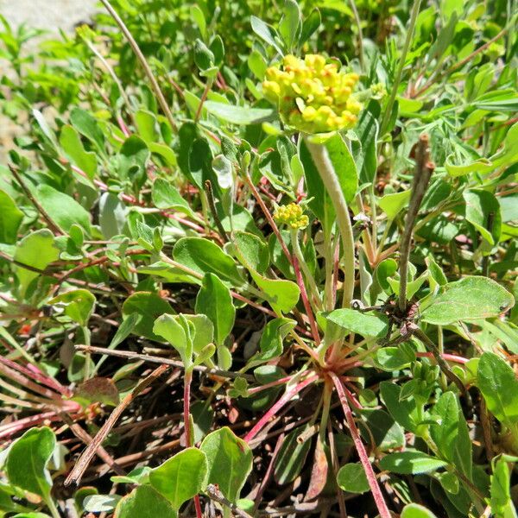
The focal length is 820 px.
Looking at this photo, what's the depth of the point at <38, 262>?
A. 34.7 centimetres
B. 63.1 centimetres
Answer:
A
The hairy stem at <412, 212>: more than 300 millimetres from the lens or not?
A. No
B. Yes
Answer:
A
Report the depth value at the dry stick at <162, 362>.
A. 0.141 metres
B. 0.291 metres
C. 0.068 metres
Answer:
B
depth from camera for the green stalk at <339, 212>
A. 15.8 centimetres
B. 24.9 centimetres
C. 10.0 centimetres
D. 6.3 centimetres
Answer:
B
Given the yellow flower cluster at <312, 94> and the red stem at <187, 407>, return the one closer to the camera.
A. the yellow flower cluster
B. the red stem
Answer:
A
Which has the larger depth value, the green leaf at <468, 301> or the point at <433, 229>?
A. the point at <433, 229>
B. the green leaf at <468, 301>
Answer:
A
